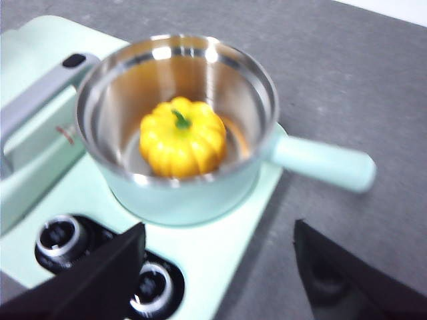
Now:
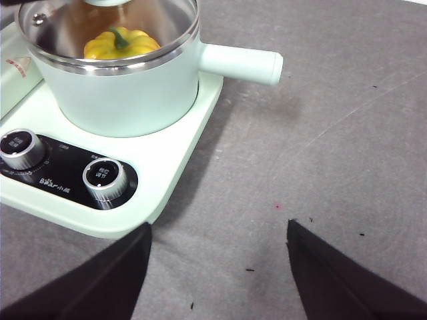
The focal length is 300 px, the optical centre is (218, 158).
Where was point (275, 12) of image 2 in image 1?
[345, 56]
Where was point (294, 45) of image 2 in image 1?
[366, 100]
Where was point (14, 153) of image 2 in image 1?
[54, 247]
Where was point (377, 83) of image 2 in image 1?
out of view
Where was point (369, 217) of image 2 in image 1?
out of view
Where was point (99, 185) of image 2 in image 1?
[143, 304]
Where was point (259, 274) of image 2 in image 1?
out of view
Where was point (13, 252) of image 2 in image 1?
out of view
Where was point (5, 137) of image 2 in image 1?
[47, 227]
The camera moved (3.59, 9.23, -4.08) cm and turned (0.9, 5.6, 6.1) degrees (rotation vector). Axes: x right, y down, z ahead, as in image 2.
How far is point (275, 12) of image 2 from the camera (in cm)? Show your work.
Match in image 1: (345, 56)
Lens distortion: small
Corrected for the turn = (345, 56) rotated by (-0.9, -5.6, -6.1) degrees = (300, 54)
Shift in y = 54 - 12 = 42 px
Pixels from centre = 54 - 158 = -104 px
Depth = (focal length · move down - pixels from centre · move ahead) / shift = (300 · 9.23 - (-104) · (-4.08)) / 42 = (2769 - 424.32) / 42 = 2344.68 / 42 = 55.8 cm
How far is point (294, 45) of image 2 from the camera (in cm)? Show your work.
Match in image 1: (366, 100)
Lens distortion: small
Corrected for the turn = (366, 100) rotated by (-0.9, -5.6, -6.1) degrees = (324, 94)
Shift in y = 94 - 45 = 49 px
Pixels from centre = 94 - 158 = -64 px
Depth = (focal length · move down - pixels from centre · move ahead) / shift = (300 · 9.23 - (-64) · (-4.08)) / 49 = (2769 - 261.12) / 49 = 2507.88 / 49 = 51.2 cm
